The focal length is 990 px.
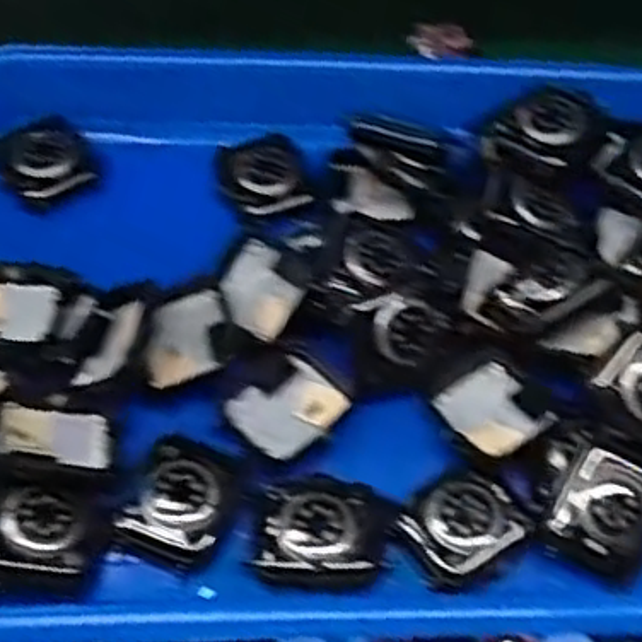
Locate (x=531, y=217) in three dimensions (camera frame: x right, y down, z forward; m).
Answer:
(0.082, -0.040, 0.387)

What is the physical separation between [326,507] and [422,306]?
8.3cm

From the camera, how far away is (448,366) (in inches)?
14.06

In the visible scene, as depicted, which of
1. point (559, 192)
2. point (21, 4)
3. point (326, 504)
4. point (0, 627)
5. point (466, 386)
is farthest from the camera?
point (21, 4)

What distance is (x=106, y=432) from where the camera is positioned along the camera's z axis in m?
0.343

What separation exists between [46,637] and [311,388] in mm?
123

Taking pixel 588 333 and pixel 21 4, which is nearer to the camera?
pixel 588 333

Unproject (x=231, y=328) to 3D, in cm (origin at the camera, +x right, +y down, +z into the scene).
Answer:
(-3.2, 0.3, 35.6)

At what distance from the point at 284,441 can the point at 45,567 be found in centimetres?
8.7

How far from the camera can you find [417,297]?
14.14 inches

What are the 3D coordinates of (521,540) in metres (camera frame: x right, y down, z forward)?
(0.066, 0.072, 0.322)

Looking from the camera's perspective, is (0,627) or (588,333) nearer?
(0,627)

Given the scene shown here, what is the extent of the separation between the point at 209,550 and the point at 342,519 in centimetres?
4.5

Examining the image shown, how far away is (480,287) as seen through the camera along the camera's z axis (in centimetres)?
36.9

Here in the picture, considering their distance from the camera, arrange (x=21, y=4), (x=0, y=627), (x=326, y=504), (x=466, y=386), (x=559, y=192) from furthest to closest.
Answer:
1. (x=21, y=4)
2. (x=559, y=192)
3. (x=466, y=386)
4. (x=326, y=504)
5. (x=0, y=627)

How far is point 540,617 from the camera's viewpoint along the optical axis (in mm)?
298

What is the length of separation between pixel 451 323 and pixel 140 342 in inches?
4.38

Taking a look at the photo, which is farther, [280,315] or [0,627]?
[280,315]

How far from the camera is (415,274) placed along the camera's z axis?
0.370 metres

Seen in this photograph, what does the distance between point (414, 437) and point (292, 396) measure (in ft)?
0.152

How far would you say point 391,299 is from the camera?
0.351m

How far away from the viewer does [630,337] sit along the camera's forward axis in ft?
1.106

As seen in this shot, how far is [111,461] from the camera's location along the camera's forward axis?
332 millimetres
